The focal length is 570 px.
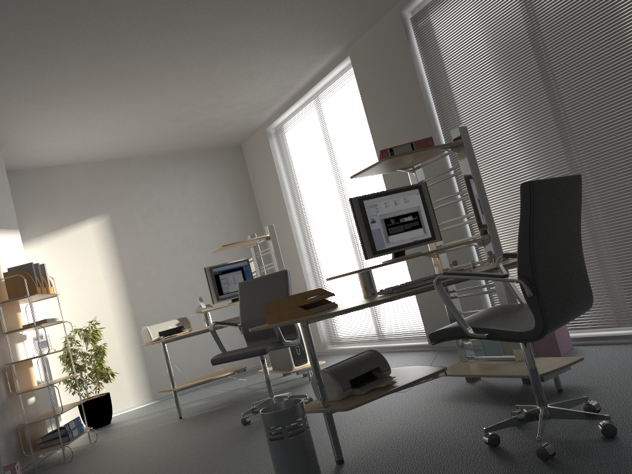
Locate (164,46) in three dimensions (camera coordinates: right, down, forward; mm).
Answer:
(-1203, -1508, 4520)

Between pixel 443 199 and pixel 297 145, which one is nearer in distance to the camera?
pixel 443 199

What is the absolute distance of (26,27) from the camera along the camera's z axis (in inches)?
148

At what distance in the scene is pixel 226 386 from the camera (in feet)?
21.1

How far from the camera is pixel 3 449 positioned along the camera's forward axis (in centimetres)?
439

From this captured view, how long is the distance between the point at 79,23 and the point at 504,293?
10.8 feet

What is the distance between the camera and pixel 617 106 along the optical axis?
3.52m

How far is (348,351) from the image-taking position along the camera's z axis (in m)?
6.52

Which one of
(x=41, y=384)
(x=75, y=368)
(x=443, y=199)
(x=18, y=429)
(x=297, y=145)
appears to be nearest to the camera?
(x=443, y=199)

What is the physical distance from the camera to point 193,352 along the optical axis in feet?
23.1

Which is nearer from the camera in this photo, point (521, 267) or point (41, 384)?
point (521, 267)

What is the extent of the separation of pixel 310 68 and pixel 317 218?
1.79 metres

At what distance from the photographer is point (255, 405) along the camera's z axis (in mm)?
4494

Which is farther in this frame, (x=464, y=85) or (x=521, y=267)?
(x=464, y=85)

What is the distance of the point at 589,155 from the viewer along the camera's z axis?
3731 mm

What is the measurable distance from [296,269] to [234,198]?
4.44 feet

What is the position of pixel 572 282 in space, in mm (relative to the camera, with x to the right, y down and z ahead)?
(1059, 186, 2359)

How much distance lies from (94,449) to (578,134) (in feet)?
14.7

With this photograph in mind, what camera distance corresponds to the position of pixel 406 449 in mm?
2734

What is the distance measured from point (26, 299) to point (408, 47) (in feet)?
12.8

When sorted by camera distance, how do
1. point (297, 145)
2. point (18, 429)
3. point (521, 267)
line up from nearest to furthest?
point (521, 267) < point (18, 429) < point (297, 145)

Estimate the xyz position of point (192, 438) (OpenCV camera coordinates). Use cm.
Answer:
(-92, 149, 422)

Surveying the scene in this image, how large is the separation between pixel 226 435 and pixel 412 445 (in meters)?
1.72
